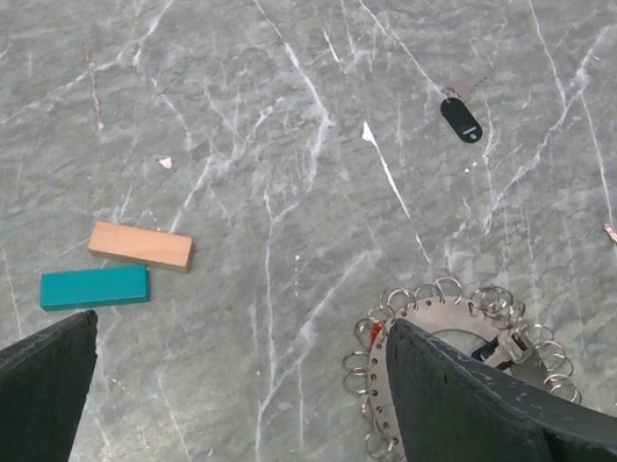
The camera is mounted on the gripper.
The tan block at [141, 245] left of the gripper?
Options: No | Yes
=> Yes
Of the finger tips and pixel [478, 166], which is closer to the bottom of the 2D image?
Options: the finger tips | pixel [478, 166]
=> the finger tips
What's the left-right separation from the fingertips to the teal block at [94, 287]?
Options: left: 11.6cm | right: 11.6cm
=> left: 11.6cm
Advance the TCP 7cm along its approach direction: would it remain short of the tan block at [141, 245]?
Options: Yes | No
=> Yes
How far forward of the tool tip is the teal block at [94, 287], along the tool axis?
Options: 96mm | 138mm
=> 138mm
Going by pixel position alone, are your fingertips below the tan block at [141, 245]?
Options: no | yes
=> yes
